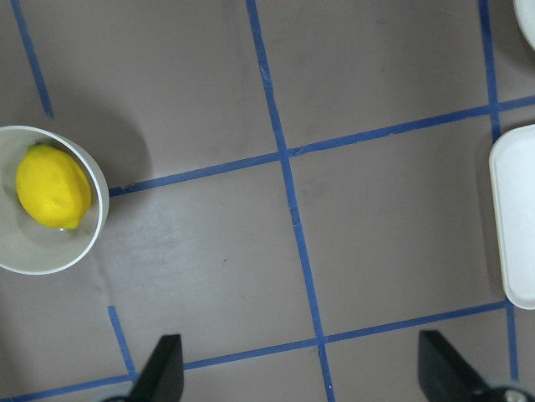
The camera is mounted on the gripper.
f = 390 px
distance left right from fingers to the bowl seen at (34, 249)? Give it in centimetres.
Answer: left 27.1 centimetres
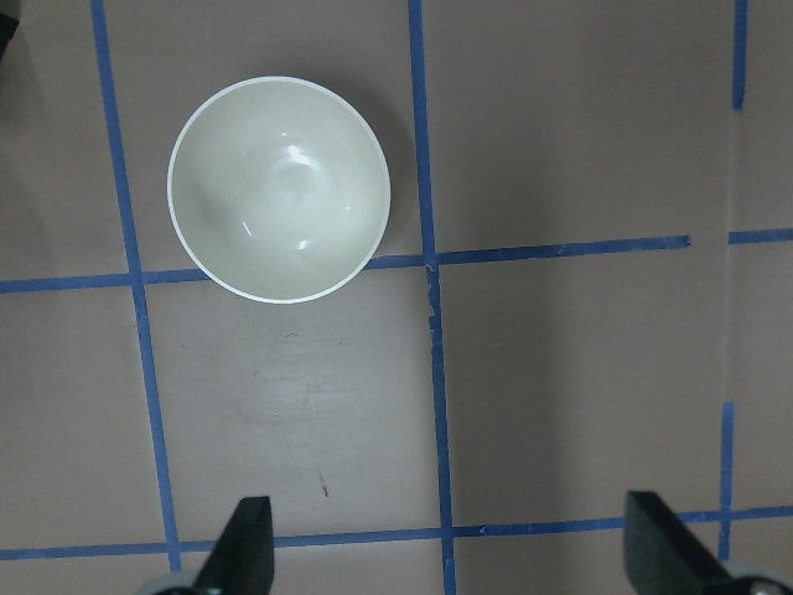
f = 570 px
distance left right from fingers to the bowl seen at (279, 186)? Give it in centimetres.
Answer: left 10.8 centimetres
